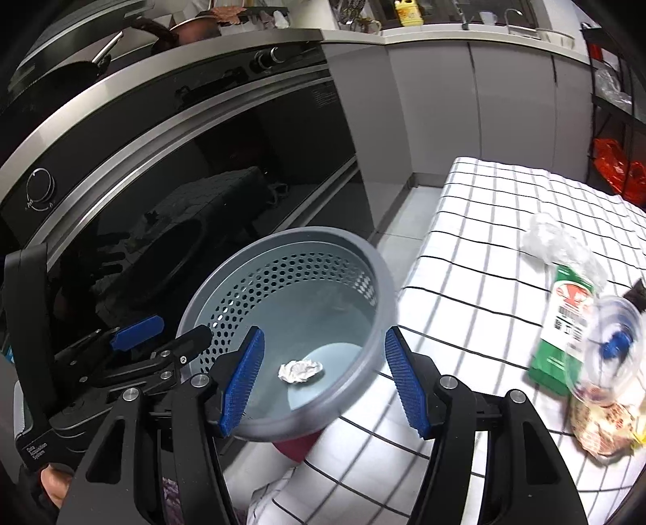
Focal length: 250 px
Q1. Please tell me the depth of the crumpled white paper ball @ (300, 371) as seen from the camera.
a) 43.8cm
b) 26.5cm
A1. a

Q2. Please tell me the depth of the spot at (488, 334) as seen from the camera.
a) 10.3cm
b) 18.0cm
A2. b

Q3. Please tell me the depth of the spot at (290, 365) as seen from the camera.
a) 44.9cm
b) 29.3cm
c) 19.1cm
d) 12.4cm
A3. a

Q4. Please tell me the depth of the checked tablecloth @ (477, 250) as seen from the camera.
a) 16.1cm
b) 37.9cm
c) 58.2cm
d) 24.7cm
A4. d

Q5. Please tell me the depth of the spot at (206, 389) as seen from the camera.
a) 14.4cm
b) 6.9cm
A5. b

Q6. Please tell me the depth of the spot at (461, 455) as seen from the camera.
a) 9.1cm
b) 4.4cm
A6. b

